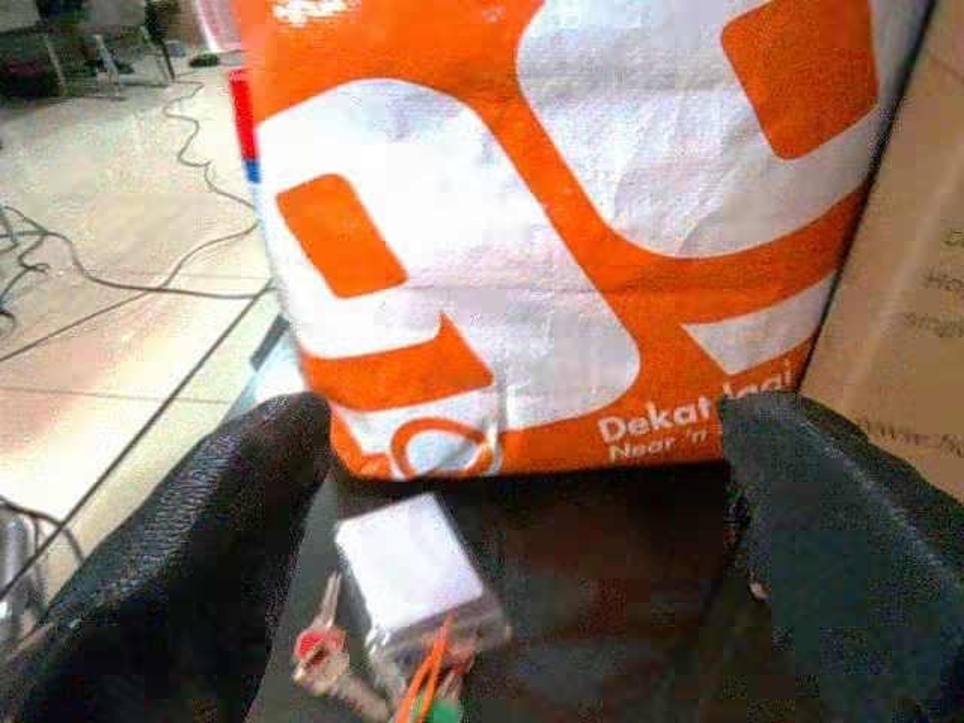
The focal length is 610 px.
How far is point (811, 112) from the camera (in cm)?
23.2
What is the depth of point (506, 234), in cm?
26.0
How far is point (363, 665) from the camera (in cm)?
27.1
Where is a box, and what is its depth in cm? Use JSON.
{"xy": [889, 354], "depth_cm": 19.1}
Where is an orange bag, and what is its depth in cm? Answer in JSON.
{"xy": [561, 222], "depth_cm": 25.7}
